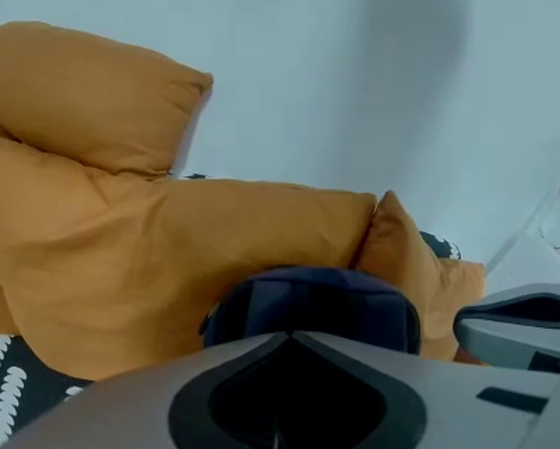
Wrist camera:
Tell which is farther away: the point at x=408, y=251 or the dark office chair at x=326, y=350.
The camera can't see the dark office chair from here.
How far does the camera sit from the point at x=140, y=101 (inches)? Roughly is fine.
Roughly 8 inches
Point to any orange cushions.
x=183, y=256
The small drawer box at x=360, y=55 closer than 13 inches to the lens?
I can't tell, because I don't see any small drawer box.
